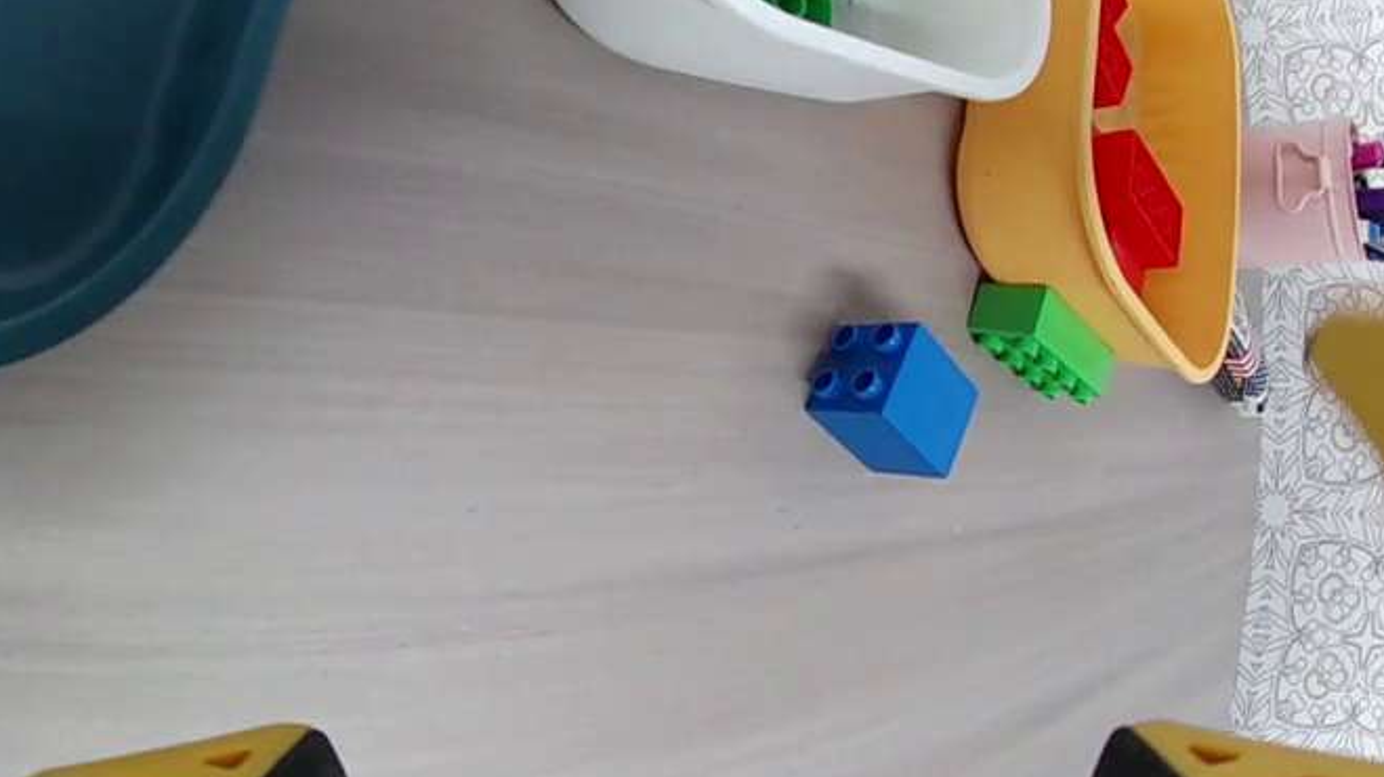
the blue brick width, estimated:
5.3cm
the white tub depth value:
18.2cm
